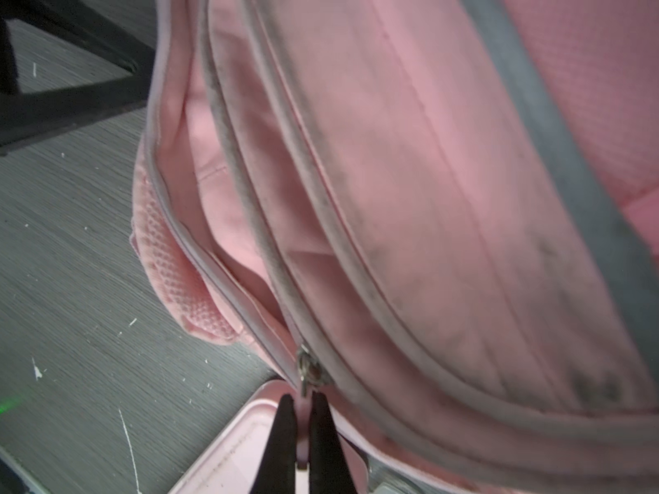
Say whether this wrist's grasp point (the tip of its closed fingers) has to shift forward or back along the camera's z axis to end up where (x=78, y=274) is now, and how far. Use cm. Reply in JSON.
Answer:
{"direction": "forward", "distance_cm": 11.6}

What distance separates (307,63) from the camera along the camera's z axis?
2.75 inches

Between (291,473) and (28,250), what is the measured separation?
303 millimetres

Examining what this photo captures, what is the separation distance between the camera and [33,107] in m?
0.087

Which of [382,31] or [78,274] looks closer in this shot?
[382,31]

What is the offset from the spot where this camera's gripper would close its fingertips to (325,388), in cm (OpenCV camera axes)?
(0.8, -0.9, -0.5)

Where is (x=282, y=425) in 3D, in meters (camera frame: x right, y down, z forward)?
(-0.013, 0.045, 0.074)

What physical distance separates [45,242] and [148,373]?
138 millimetres

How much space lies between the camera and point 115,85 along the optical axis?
10.1 centimetres

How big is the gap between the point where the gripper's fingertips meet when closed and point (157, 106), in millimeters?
123

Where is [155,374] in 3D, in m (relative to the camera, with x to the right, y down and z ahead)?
(-0.136, 0.093, 0.204)

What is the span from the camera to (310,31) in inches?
2.78

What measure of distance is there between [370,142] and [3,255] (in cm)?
34.4

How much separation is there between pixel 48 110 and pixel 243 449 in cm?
18.2

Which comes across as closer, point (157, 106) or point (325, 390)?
point (325, 390)

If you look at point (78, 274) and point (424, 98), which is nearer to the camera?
point (424, 98)

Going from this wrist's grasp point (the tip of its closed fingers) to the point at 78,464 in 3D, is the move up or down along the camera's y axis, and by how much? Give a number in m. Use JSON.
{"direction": "down", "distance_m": 0.136}

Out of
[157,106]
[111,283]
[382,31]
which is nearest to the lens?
[382,31]

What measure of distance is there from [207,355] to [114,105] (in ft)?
0.514

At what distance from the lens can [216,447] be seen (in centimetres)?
16.7

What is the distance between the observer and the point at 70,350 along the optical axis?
219mm

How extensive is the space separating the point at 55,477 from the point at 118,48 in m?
0.359

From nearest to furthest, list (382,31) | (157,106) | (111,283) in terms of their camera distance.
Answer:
1. (382,31)
2. (157,106)
3. (111,283)

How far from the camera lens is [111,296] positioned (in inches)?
8.08

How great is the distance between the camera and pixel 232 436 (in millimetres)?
164

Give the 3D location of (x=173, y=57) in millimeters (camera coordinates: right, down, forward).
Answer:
(-65, -73, 109)

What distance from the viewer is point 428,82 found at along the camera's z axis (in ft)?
0.228
